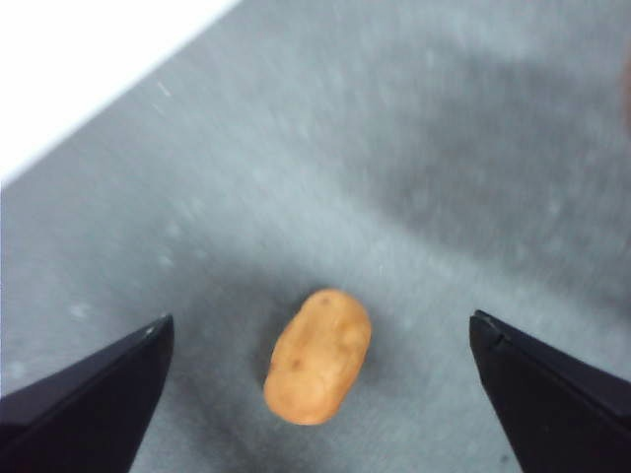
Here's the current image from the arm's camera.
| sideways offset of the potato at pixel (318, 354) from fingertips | 0.1 inches to the left |
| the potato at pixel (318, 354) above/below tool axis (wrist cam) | 3.9 inches down |
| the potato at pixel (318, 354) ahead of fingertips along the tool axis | 5.1 inches |
